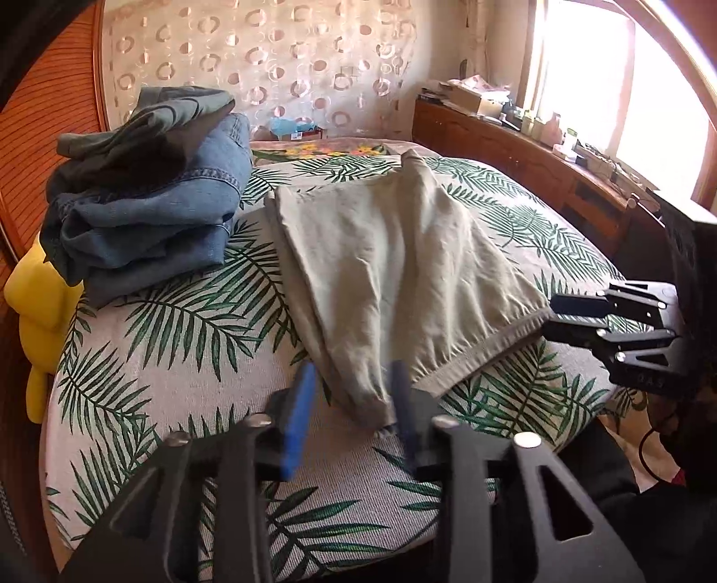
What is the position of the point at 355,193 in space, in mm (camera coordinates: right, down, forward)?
(3, -115, 278)

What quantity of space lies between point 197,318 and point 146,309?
5.5 centimetres

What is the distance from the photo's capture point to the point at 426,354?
0.154 meters

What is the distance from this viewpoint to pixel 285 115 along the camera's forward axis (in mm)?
1666

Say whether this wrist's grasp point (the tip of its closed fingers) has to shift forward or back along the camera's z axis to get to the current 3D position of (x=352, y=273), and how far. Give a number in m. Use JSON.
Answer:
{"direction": "forward", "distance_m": 0.063}

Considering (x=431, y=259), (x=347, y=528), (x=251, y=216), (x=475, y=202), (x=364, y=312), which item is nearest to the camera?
(x=347, y=528)

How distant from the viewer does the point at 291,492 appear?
0.368 ft

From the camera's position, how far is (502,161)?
1316 millimetres

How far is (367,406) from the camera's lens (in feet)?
0.443

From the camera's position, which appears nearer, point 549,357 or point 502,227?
point 549,357

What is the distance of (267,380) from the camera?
155 millimetres

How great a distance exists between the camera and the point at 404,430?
0.077 m

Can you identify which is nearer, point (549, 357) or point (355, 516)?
point (355, 516)

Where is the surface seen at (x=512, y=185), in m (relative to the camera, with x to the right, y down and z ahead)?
(0.295, -0.215, 0.417)

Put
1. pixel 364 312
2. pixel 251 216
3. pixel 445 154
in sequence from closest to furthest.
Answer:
pixel 364 312, pixel 251 216, pixel 445 154

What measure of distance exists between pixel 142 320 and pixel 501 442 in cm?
23.8

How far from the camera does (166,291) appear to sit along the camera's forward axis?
197 millimetres

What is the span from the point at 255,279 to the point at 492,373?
0.189 metres

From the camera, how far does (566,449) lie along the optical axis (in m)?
0.122

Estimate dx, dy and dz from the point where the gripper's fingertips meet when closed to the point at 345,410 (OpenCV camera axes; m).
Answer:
(-0.003, 0.025, 0.015)

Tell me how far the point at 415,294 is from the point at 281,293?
97mm

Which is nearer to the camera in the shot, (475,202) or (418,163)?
(418,163)

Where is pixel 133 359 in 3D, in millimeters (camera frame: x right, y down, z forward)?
(-156, 41, 150)

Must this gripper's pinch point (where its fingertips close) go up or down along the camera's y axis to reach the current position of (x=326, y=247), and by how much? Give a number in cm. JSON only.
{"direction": "up", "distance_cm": 7.8}

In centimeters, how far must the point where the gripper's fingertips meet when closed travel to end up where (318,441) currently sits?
4.2

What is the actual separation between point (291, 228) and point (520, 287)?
0.638 feet

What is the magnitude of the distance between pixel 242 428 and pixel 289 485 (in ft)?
0.233
